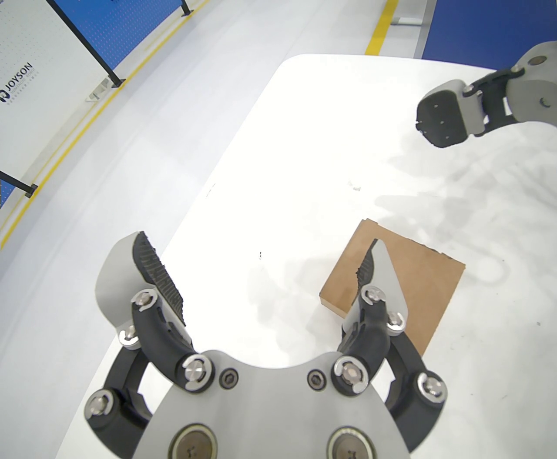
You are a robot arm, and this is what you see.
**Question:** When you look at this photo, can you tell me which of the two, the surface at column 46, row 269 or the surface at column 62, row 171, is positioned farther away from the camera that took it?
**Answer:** Seen from the camera, of the surface at column 46, row 269 and the surface at column 62, row 171 the further one is the surface at column 62, row 171.

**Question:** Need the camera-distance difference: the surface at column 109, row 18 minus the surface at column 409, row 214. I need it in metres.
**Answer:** The front-to-back separation from the surface at column 409, row 214 back to the surface at column 109, row 18 is 1.49 meters.

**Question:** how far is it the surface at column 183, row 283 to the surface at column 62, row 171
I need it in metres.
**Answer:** The surface at column 183, row 283 and the surface at column 62, row 171 sit about 2.35 meters from each other.

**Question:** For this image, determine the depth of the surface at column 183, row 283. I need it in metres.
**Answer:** The picture puts the surface at column 183, row 283 at a depth of 0.29 meters.

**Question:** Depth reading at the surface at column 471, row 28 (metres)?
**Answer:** In this image, the depth of the surface at column 471, row 28 is roughly 0.59 meters.

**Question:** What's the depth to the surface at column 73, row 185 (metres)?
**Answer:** Measured from the camera, the surface at column 73, row 185 is 1.60 meters away.

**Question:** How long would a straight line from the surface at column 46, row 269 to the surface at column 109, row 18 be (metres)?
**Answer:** A straight line from the surface at column 46, row 269 to the surface at column 109, row 18 would be 2.33 meters long.

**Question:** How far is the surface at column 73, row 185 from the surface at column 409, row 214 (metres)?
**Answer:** Straight-line distance, the surface at column 73, row 185 to the surface at column 409, row 214: 2.27 meters.

